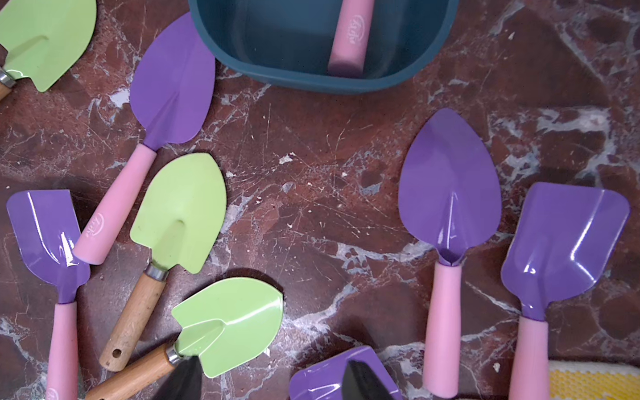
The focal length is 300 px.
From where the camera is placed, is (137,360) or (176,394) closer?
(176,394)

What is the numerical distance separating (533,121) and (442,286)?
14.2 cm

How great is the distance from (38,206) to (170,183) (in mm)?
119

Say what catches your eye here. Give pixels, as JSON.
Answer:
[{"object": "blue box", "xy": [223, 25]}]

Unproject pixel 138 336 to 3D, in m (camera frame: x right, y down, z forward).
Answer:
(-0.159, 0.111, 0.240)

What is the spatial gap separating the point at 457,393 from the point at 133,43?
0.404m

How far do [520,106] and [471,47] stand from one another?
0.058m

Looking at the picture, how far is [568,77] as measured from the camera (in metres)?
0.268

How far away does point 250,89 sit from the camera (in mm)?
252

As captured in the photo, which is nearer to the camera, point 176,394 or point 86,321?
point 176,394

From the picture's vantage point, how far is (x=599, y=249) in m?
0.260

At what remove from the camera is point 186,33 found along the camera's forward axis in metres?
0.230

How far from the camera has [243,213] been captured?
0.855 feet

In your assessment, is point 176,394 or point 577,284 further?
point 577,284

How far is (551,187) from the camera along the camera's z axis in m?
0.253

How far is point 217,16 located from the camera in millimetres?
215

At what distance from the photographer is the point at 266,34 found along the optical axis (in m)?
0.247

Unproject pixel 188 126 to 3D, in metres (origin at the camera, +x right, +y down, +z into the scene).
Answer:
(-0.114, -0.059, 0.245)
